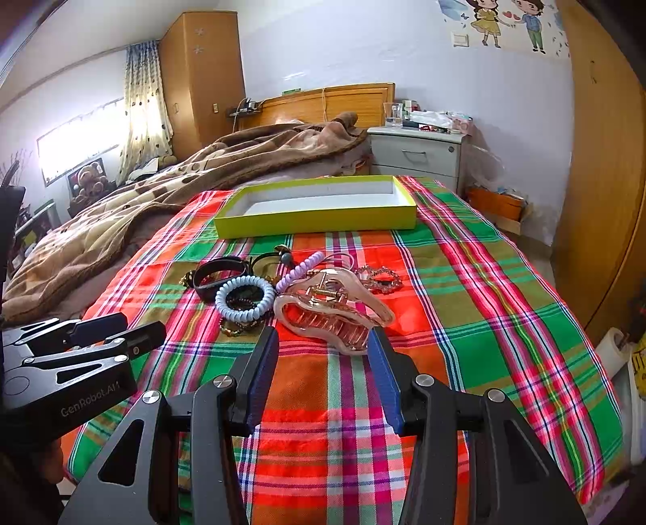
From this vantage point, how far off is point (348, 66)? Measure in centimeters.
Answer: 122 cm.
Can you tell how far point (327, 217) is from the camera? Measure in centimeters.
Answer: 31 cm.
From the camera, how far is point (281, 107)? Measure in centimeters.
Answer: 159 cm.
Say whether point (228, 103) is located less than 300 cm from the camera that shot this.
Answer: Yes.
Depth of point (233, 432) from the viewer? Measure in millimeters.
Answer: 62 mm.
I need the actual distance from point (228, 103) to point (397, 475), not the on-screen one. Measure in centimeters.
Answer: 246 cm.
